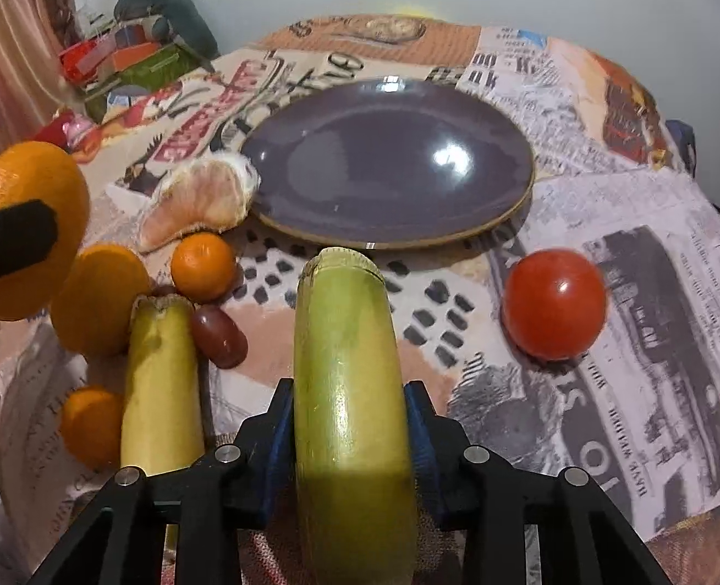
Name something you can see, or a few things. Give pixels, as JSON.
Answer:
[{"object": "patterned tablecloth", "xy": [661, 329]}]

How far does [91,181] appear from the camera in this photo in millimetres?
263

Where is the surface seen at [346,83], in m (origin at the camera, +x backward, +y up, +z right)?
(-0.253, 0.180, -0.010)

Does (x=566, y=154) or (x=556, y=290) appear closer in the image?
(x=556, y=290)

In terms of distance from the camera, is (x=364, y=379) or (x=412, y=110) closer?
(x=364, y=379)

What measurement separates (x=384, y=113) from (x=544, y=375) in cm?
21.5

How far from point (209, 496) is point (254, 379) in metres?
0.076

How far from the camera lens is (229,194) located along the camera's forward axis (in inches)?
6.27

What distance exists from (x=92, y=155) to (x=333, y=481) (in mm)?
411

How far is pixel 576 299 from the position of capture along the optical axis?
11.3 centimetres

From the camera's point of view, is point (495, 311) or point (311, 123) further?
point (311, 123)

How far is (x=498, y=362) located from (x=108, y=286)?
0.182 m

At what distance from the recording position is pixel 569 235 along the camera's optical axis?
173mm

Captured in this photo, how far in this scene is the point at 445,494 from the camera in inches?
2.60

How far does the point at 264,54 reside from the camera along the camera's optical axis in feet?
1.294

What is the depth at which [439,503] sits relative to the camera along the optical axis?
65 millimetres

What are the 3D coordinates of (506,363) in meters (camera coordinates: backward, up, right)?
(-0.138, -0.030, 0.065)

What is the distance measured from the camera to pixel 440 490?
67mm
